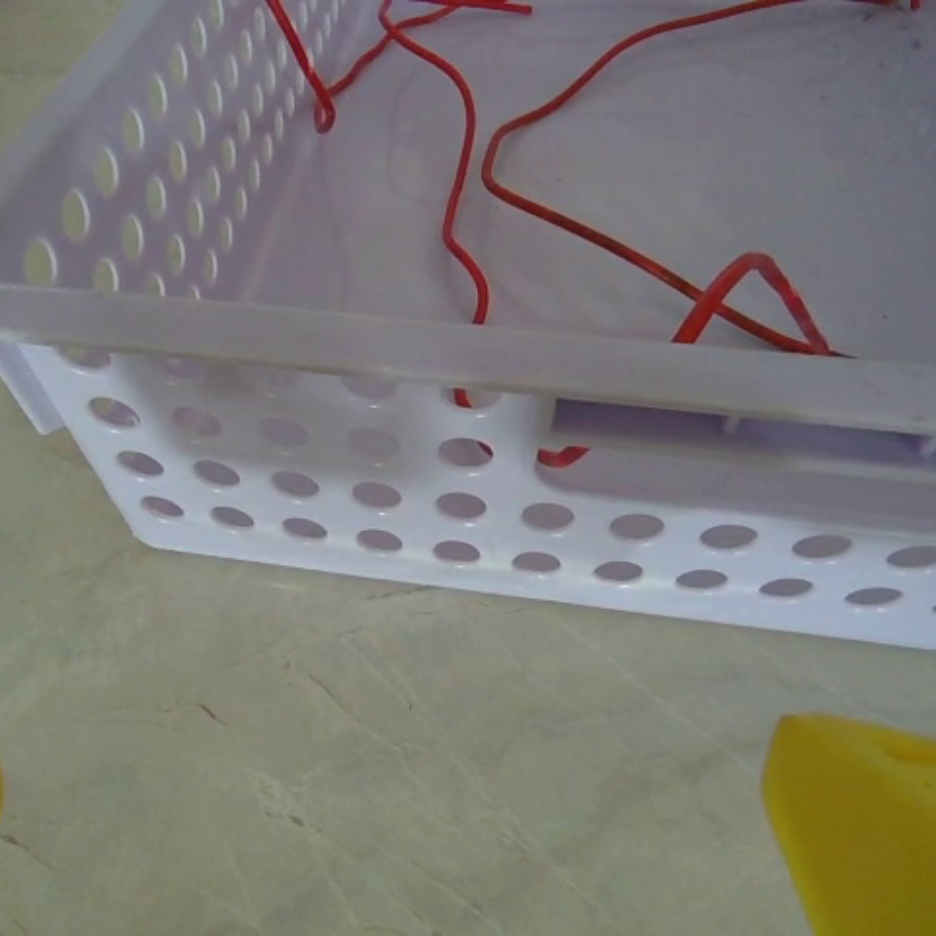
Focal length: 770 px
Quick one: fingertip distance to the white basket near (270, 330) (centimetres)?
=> 5.5 cm in a straight line.
